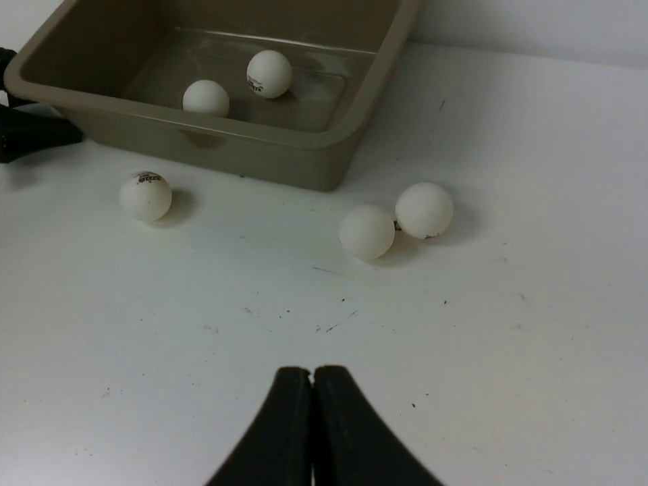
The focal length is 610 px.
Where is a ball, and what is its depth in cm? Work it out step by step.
Location: (269, 69)
Opposite edges: (270, 50), (270, 98)
Size in pixels = 98 − 50 = 48 px
Real size ≈ 4.1 cm
Distance = focal length × real size / size in pixels = 610 × 4.1 / 48 = 52.1 cm
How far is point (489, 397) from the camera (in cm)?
37.9
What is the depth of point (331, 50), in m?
0.577
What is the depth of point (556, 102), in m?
0.501
